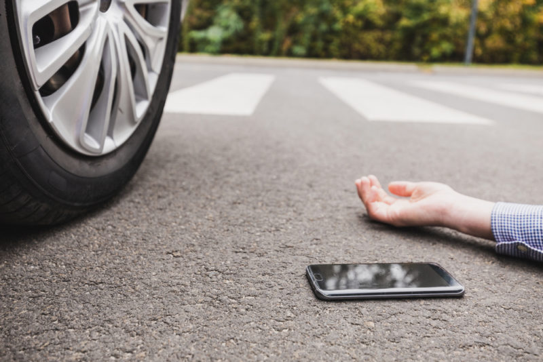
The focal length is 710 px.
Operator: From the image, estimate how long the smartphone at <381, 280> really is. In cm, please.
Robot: 15.5
